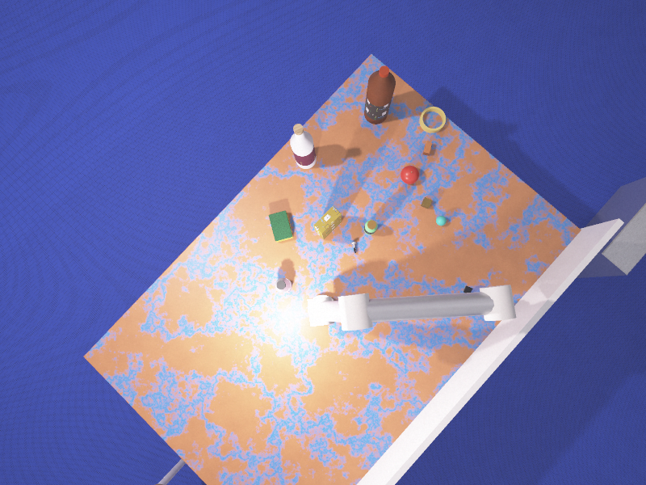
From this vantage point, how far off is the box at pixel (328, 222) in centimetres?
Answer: 139 centimetres.
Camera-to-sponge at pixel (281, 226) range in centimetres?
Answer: 153 centimetres.
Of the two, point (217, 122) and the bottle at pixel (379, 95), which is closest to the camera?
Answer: The bottle at pixel (379, 95).
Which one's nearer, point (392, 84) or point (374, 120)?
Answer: Point (392, 84).
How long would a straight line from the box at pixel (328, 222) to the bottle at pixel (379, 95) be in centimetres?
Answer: 43 centimetres.
